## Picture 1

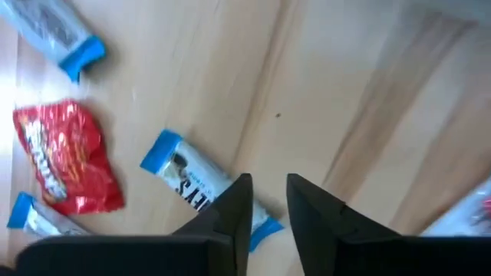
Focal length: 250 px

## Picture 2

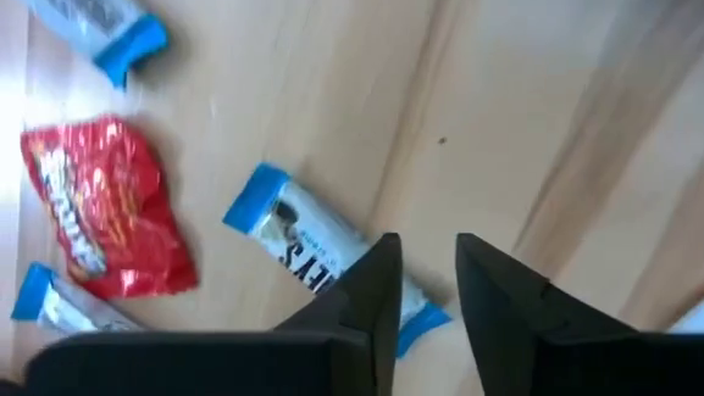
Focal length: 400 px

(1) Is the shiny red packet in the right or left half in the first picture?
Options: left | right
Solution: left
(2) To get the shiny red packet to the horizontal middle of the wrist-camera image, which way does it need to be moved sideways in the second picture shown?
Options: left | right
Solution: right
